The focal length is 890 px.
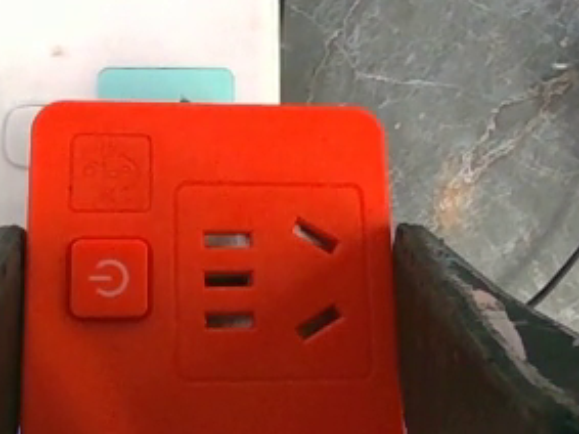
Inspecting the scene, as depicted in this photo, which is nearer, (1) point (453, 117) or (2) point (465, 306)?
(2) point (465, 306)

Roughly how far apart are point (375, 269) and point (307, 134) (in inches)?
0.92

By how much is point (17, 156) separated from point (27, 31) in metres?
0.03

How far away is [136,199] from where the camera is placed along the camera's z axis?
5.26 inches

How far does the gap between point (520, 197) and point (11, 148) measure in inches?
5.59

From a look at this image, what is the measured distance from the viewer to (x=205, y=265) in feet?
0.44

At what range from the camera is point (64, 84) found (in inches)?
8.40

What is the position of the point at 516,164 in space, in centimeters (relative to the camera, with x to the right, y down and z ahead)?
(6.5, -1.5, 25.9)

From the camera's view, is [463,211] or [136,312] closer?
[136,312]

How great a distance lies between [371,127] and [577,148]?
13.9 centimetres

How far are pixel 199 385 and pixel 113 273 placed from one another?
0.02 m

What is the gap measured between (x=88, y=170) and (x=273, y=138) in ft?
0.10

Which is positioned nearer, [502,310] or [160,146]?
[502,310]

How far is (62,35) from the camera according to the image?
8.41 inches

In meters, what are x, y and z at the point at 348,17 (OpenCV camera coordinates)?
(0.017, -0.058, 0.253)

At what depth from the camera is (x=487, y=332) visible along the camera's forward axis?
0.10m

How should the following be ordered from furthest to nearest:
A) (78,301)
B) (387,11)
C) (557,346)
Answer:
(387,11), (78,301), (557,346)

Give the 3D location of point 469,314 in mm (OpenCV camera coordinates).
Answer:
(21, 11, 109)

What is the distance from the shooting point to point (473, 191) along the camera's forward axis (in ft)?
0.84

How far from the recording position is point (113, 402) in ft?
0.43

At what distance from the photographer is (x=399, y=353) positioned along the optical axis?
0.473ft

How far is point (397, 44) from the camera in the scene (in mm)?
255

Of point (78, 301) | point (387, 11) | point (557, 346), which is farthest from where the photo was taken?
point (387, 11)
